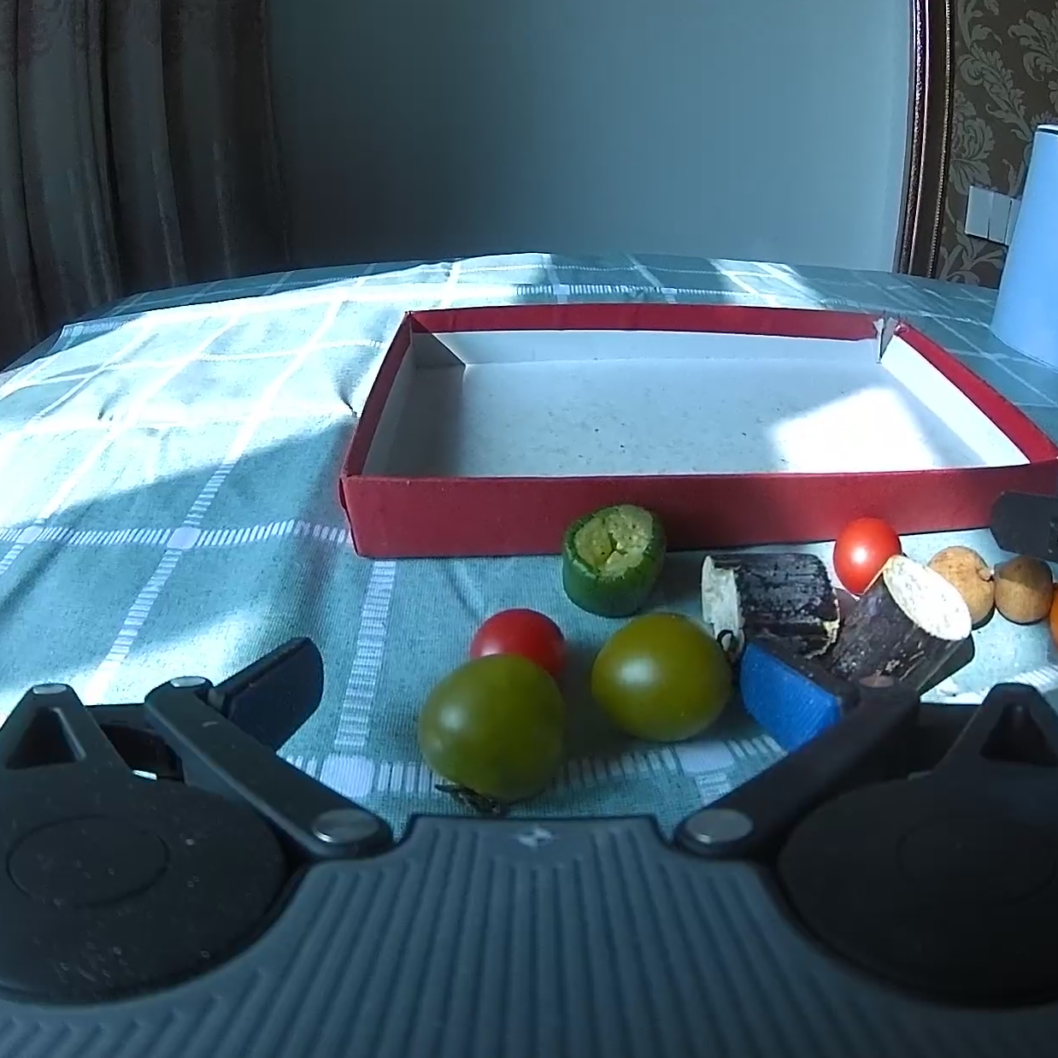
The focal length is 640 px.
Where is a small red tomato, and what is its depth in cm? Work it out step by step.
Pixel: (520, 631)
Opposite edges: (478, 629), (564, 648)
Apparent size = √((564 - 478)² + (648 - 629)²) = 88 px
Actual size ≈ 2.3 cm
Distance = focal length × actual size / apparent size = 640 × 2.3 / 88 = 16.7 cm
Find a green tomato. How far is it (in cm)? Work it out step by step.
Pixel: (662, 678)
Opposite edges: (614, 723), (710, 636)
Apparent size = √((710 - 614)² + (723 - 636)²) = 130 px
Actual size ≈ 3.2 cm
Distance = focal length × actual size / apparent size = 640 × 3.2 / 130 = 15.8 cm
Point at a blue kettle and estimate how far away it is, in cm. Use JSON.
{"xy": [1037, 311], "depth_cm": 43.7}
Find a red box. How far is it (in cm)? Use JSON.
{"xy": [753, 426], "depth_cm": 30.6}
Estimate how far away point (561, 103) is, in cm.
100.0
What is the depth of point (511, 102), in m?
1.015
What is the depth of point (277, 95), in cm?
105.6
